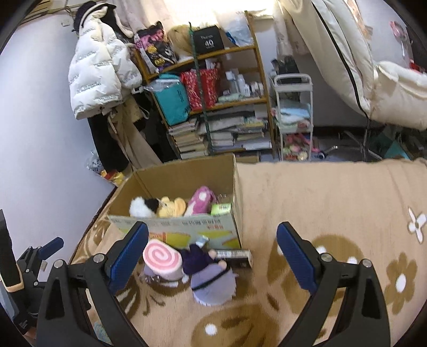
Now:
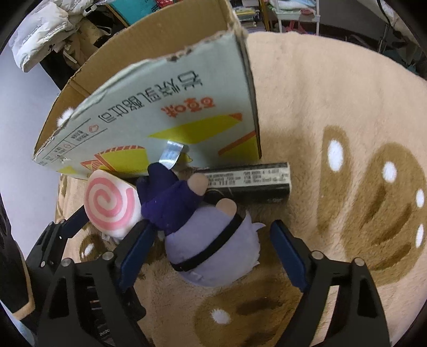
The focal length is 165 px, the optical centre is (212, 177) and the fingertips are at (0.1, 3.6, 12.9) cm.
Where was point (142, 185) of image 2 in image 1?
[184, 252]
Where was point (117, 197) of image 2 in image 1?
[168, 255]
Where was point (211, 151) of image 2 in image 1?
[219, 242]
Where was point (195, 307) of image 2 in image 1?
[196, 323]
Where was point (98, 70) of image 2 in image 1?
[157, 175]
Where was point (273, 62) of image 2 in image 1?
[260, 192]
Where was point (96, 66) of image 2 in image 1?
[157, 173]
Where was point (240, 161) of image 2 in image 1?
[231, 249]
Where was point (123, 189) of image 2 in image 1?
[172, 252]
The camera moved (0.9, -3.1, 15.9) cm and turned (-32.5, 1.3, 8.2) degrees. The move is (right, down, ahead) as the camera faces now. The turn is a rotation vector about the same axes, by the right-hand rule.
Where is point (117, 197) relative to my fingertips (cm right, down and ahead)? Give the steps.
In image 1: (168, 255)
Lens distortion: too large to triangulate
Depth ~ 12.3 cm
Right of the camera ~ -8.2 cm
Down from the camera ~ 1.7 cm
Offset = (right, down, depth) - fingertips = (-8.2, 1.7, 12.3) - (0.1, 3.6, 12.9) = (-8.3, -1.9, -0.6) cm
If I closed now, would that point be between the fingertips? no
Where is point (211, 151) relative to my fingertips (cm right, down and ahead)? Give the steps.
In image 1: (219, 242)
Lens distortion: small
Without the rotation = (219, 242) rotated by (32.5, -1.3, -8.2) degrees = (217, 144)
Shift in y = 144 - 151 = -7 px, too small to triangulate
Depth ~ 11.6 cm
Right of the camera = (x - centre x) * depth / focal length = (211 - 212) * 11.6 / 165 = -0.1 cm
Down from the camera = (y - centre y) * depth / focal length = (151 - 177) * 11.6 / 165 = -1.8 cm
Offset = (right, down, depth) - fingertips = (-0.1, -1.8, 11.6) - (0.1, 3.6, 12.9) = (-0.2, -5.4, -1.3) cm
If I closed now, would that point be between the fingertips? no
